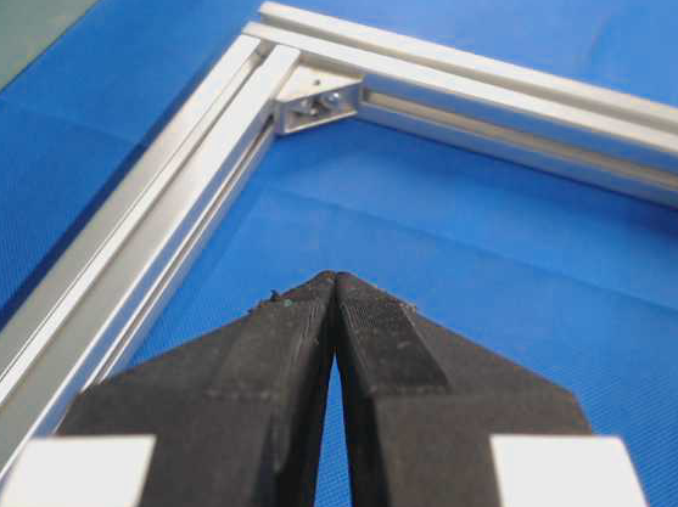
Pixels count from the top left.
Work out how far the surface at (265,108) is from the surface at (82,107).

90mm

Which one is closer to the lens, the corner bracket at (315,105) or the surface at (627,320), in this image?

The surface at (627,320)

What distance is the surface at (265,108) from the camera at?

320mm

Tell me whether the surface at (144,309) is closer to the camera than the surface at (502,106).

Yes

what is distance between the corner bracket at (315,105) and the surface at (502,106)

79mm

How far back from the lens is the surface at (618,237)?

318mm

